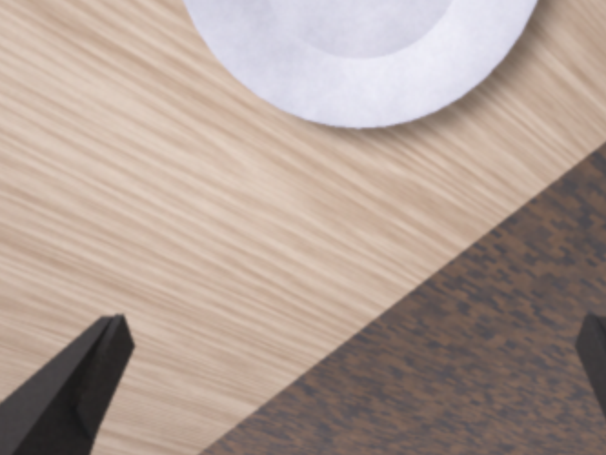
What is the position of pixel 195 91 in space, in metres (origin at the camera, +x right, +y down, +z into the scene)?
(-0.074, -0.095, 0.391)

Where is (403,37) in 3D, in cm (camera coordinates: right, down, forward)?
(6.5, -12.3, 34.6)

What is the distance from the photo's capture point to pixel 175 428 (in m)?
0.734

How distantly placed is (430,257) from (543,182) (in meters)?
0.121

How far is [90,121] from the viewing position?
1.359 ft

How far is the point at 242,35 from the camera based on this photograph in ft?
1.141

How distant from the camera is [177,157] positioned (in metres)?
0.431

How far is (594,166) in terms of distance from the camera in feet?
3.951

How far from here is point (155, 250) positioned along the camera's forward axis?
50.3cm

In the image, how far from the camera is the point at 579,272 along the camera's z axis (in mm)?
1447

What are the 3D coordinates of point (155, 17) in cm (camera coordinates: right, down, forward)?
(-9.2, -13.3, 35.7)

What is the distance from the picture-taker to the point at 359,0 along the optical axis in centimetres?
33.4

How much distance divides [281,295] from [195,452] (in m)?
0.371

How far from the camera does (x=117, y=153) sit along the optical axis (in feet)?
1.419
